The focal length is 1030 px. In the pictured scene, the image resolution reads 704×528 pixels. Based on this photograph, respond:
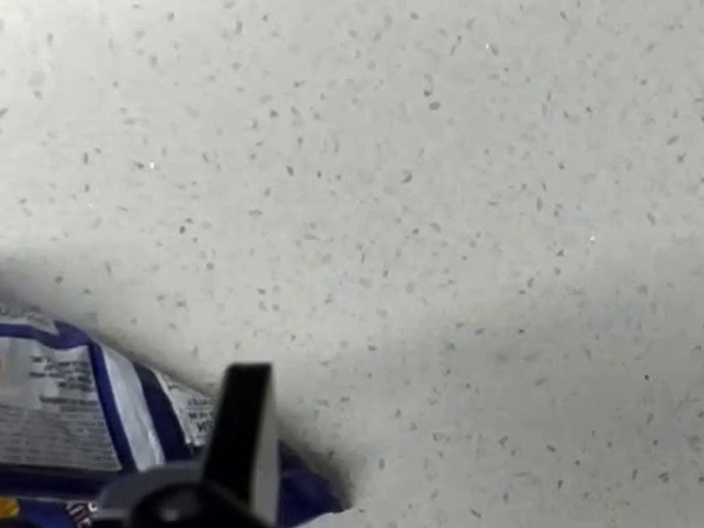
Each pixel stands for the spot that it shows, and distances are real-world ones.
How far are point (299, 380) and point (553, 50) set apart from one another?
0.130 meters

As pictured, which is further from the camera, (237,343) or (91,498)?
(237,343)

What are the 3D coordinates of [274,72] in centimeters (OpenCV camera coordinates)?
(-2.4, -5.9, 31.9)

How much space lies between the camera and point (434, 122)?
12.61 inches

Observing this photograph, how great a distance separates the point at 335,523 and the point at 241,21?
0.536 ft

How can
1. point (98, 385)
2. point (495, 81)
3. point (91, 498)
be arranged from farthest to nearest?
point (495, 81)
point (98, 385)
point (91, 498)

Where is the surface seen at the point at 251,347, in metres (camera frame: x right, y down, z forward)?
(-0.032, 0.027, 0.331)

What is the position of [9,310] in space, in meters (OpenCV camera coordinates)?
(-0.095, 0.013, 0.288)

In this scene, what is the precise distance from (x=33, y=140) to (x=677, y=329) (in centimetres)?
21.1

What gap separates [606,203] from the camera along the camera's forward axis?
0.323m

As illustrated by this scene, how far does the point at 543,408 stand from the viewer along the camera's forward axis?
33.3 centimetres

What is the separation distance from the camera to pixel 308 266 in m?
0.327

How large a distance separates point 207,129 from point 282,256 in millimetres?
46

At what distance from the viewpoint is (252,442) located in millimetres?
133

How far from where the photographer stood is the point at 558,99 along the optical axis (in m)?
0.319

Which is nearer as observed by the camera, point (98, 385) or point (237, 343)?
point (98, 385)

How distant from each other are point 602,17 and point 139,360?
180 mm

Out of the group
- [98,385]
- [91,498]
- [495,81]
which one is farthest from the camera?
[495,81]

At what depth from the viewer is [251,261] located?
1.074 feet

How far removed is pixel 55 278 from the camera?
0.329 metres

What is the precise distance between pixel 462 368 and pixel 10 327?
138mm

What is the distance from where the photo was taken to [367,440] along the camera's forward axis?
0.335 metres
